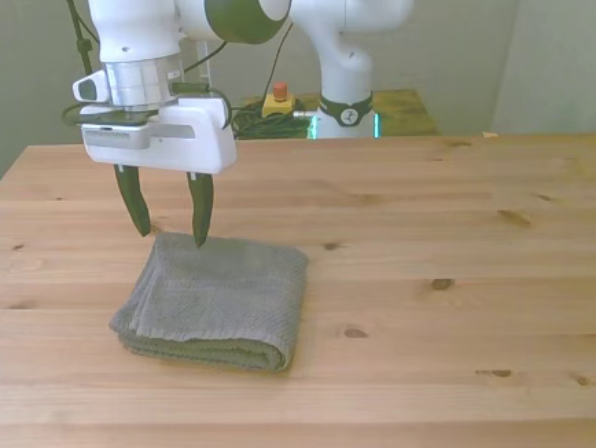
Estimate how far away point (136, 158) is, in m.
0.630
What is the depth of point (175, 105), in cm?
57.6
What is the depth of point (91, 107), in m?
0.622
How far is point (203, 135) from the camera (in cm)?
57.0
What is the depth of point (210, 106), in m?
0.569
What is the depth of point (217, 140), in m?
0.570
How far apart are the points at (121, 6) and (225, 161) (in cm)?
18.8
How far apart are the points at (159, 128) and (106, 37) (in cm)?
10.9
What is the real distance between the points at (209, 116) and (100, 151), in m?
0.172
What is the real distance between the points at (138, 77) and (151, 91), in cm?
2.0
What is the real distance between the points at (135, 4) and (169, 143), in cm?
14.9
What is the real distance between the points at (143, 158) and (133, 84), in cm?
9.7
